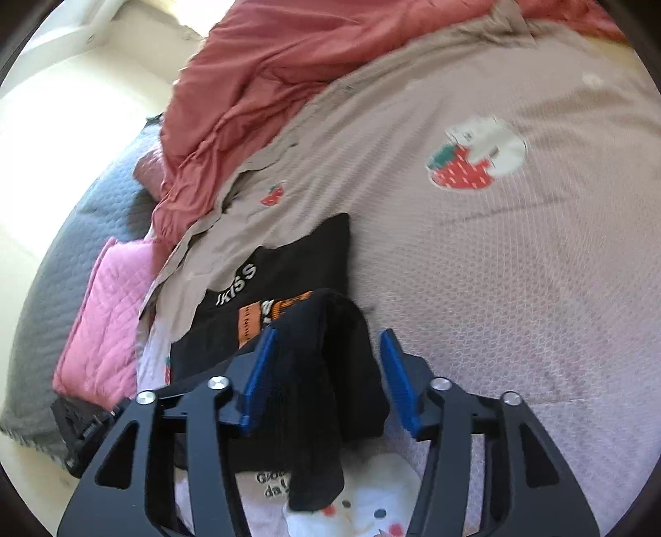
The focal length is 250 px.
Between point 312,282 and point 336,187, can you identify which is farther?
point 336,187

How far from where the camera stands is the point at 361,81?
0.334 meters

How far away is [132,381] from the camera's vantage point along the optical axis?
21.86 inches

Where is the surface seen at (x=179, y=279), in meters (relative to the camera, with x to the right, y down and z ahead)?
(-0.388, 0.021, 0.578)

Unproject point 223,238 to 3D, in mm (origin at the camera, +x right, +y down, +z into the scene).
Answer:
(-207, -66, 467)

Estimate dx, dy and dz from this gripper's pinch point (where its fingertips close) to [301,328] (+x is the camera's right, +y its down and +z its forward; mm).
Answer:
(-14, -9, -8)

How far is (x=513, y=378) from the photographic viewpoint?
10.1 centimetres

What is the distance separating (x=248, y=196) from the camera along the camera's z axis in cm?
47.0

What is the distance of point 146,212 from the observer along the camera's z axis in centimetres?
102.7

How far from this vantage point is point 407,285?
0.176 meters

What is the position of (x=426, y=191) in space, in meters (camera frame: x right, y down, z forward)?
(0.085, -0.069, 0.198)

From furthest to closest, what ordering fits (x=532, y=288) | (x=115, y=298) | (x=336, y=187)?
(x=115, y=298) > (x=336, y=187) > (x=532, y=288)

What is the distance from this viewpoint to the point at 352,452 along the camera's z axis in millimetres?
141

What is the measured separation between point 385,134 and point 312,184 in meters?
0.116

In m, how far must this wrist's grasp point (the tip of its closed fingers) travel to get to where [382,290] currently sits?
0.076

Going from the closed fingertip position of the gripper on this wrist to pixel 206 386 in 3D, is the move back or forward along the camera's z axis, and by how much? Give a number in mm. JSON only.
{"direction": "back", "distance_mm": 58}

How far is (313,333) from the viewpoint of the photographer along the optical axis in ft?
0.392

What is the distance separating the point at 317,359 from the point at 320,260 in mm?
129

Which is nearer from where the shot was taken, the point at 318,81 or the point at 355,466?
the point at 355,466

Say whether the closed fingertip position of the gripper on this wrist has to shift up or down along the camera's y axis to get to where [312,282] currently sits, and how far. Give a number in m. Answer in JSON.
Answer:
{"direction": "up", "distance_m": 0.027}

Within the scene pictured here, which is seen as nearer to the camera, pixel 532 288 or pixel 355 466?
pixel 532 288

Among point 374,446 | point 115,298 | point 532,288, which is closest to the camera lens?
point 532,288

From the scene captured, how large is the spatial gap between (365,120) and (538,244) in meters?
0.291

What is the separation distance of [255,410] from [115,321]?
2.990 ft

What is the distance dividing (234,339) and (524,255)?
0.966 feet

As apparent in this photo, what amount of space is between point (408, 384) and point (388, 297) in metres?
0.110

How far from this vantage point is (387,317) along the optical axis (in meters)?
0.176
